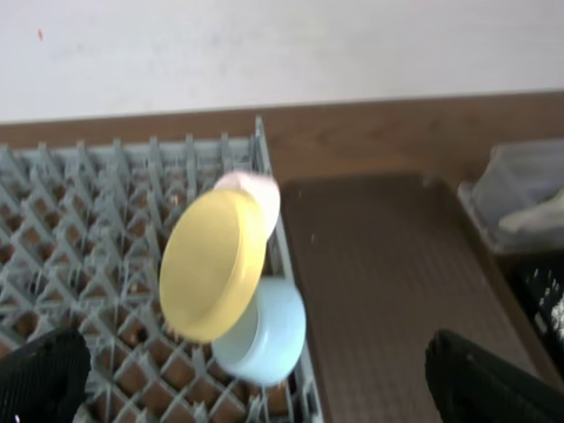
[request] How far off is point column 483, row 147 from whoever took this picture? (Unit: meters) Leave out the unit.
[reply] 0.757
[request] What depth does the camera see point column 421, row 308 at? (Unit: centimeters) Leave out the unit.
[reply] 53.3
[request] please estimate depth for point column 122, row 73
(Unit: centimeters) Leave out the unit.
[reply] 64.9
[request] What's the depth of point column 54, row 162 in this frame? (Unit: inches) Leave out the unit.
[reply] 23.1
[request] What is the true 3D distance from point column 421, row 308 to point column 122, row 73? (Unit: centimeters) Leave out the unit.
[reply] 61.0
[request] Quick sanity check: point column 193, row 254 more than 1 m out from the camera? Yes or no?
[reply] No
